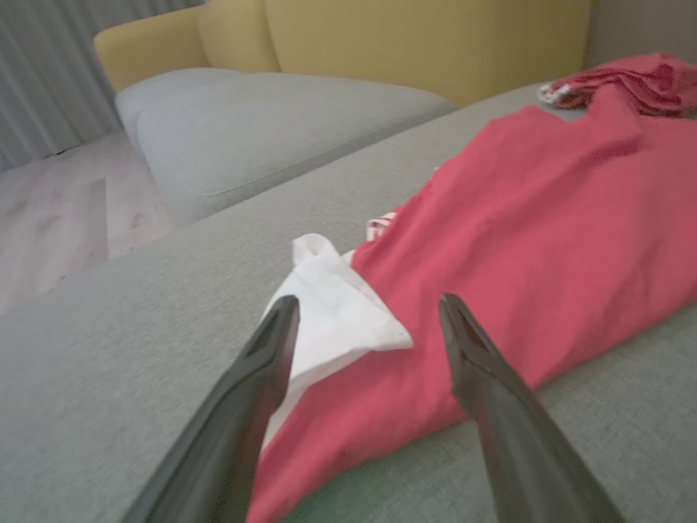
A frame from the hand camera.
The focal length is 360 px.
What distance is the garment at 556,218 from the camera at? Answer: 20.7 cm.
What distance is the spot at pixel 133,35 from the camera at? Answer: 213.0 cm.
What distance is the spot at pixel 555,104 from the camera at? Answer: 40.2 cm.
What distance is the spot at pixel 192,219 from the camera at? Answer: 56.7 cm.
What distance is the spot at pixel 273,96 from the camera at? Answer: 82.8 cm.
